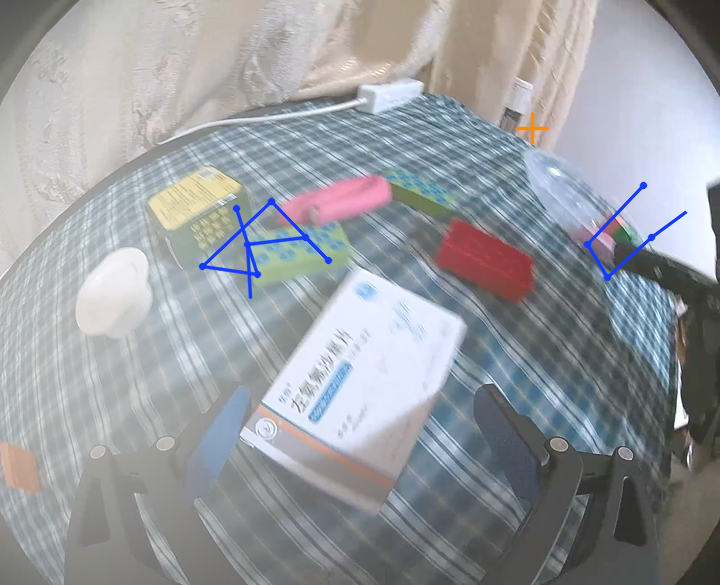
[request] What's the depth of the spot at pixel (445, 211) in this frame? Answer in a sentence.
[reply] The spot at pixel (445, 211) sits about 212 mm away.
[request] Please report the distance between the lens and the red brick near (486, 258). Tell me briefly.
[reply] Depth: 162 mm.
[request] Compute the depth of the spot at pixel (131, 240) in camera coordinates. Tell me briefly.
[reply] 170 mm.
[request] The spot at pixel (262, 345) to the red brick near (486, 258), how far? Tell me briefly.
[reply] Looks like 142 mm.
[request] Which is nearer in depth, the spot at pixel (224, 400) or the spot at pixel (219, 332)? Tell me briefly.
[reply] the spot at pixel (224, 400)
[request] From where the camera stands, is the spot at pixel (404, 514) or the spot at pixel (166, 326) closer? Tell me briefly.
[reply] the spot at pixel (404, 514)
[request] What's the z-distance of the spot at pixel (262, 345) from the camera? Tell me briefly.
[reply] 137 mm from the camera.
